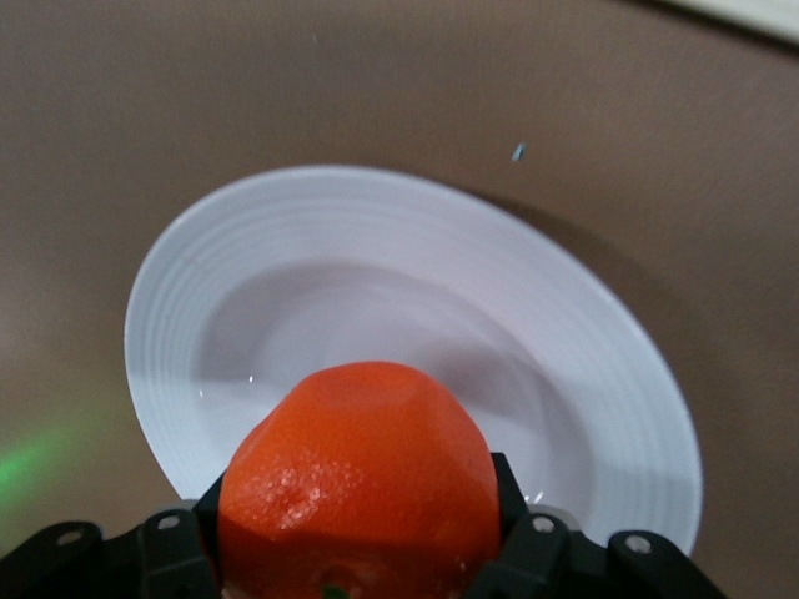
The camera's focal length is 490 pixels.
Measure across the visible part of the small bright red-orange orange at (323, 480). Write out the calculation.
True size ≈ 6.9 cm
Opposite edges: (222, 480), (496, 480)
Apparent size = 496 − 222 = 274 px
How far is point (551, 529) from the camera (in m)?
0.108
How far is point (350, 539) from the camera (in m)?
0.106
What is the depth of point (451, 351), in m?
0.174
